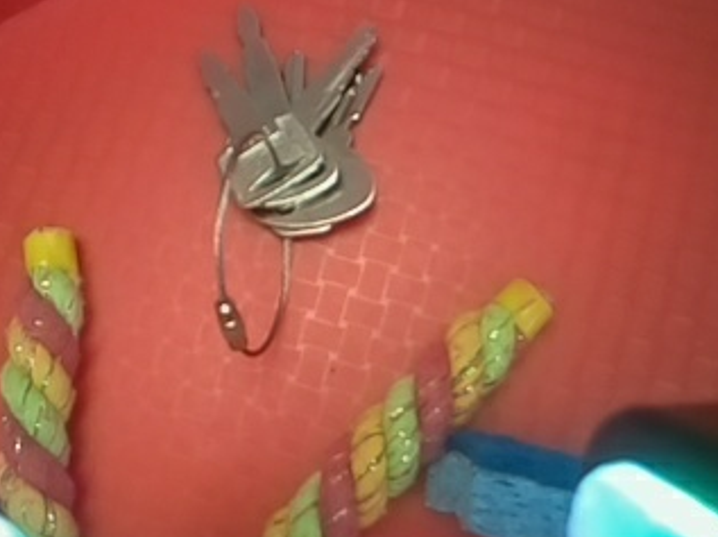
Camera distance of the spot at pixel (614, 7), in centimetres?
19.9 cm
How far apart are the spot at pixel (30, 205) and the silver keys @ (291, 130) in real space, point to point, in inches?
2.9 in
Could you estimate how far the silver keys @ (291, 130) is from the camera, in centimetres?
18.1 cm
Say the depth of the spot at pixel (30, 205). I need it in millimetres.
192 mm
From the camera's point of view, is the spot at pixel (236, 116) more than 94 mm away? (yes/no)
yes
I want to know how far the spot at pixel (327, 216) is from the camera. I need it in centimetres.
18.0 cm
